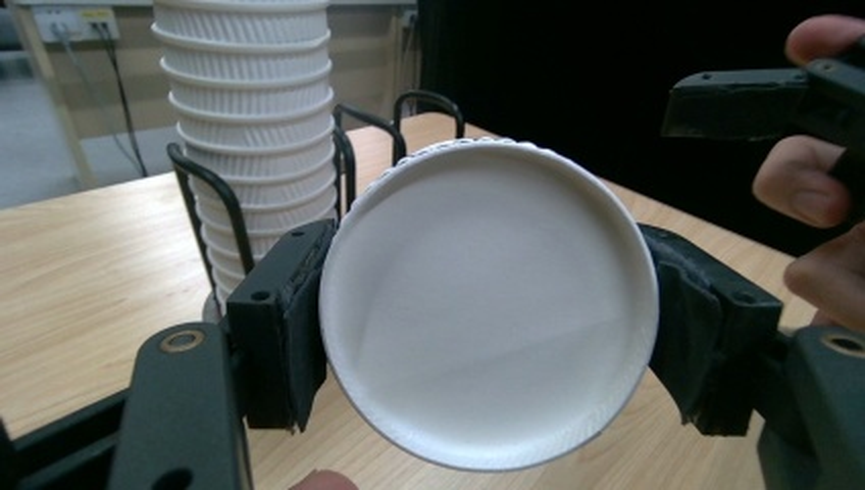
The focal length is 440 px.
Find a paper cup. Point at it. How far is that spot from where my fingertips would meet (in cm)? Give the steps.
Where the fingertips would meet: at (470, 274), depth ~ 11.4 cm
Paper cup: at (488, 299), depth ~ 8.6 cm
Ahead = object depth - fingertip depth = 8.6 - 11.4 = -2.8 cm
Right of the fingertips ~ 0.1 cm
Down from the fingertips ~ 0.3 cm
Distance = sqrt(ahead**2 + right**2 + down**2) = sqrt((-2.8)**2 + 0.1**2 + 0.3**2) = 2.8 cm
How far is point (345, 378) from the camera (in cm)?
8.5
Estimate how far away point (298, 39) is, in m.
0.19
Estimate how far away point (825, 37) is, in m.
0.15
